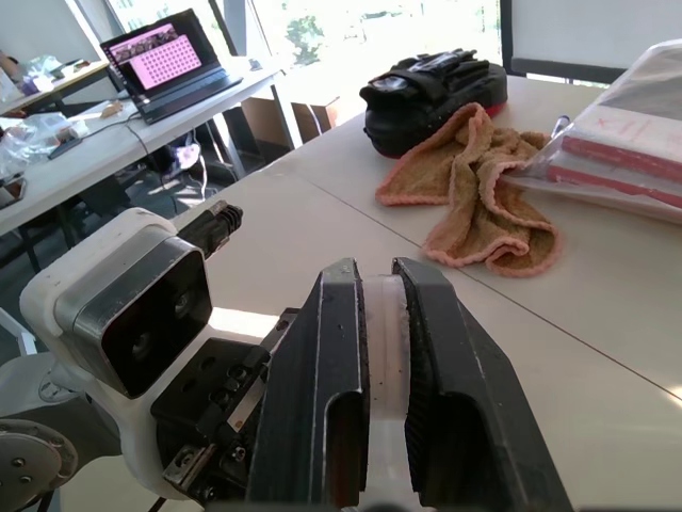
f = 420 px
Quick sanity check: the white plunger at (386, 321) more than 100 mm out from the camera? Reply YES or NO. NO
What's the camera depth reading for point (146, 73)? Report lengths in mm. 1443
Roughly how far is the white plunger at (386, 321) from the laptop at (169, 58) in the actual scene? Report lengths in mm. 1654
Can you see whether point (148, 220) or the laptop at (169, 58) is farther from the camera? laptop at (169, 58)
For the log: distance between point (146, 73) and point (379, 165)? Report lengths in mm. 1219
please estimate depth for point (616, 95)
Report lengths in mm. 426
Tell me how far it is between point (253, 367) and point (610, 97). Report lengths in mm. 464
